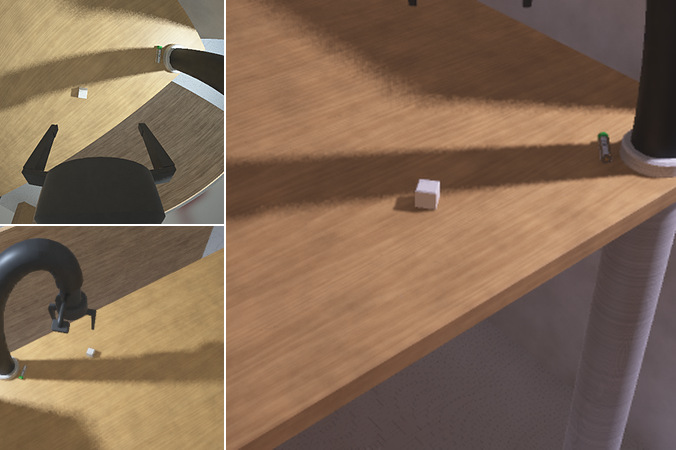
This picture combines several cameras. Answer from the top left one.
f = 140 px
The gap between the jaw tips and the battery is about 29.2 cm.
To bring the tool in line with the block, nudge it left.
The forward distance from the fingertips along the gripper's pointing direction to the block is 20.3 cm.
